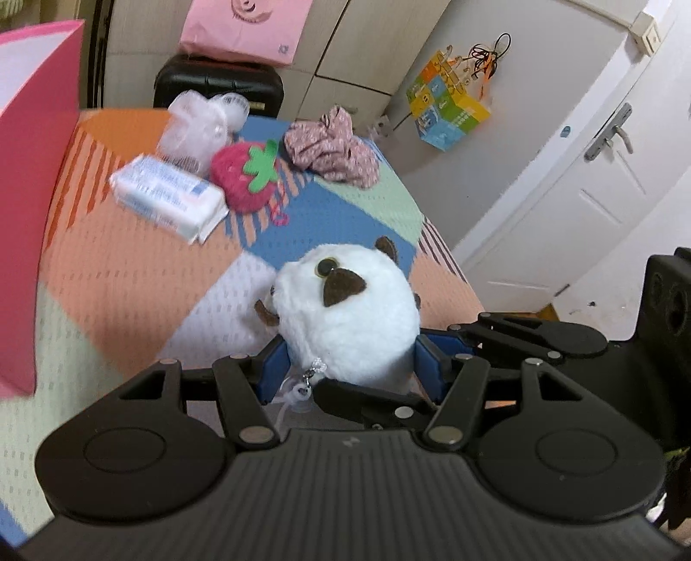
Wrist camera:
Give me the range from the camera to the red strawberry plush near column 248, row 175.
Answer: Approximately 8.8 in.
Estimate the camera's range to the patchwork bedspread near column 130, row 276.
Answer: Approximately 6.6 in.
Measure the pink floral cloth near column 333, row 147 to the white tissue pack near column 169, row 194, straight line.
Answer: Approximately 6.0 in.
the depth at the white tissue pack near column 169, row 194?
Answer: Approximately 7.5 in.
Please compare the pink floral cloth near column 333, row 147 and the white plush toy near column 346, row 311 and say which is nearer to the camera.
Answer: The white plush toy.
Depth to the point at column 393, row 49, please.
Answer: Approximately 36.8 in.
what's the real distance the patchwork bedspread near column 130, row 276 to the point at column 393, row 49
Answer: Approximately 44.1 in.
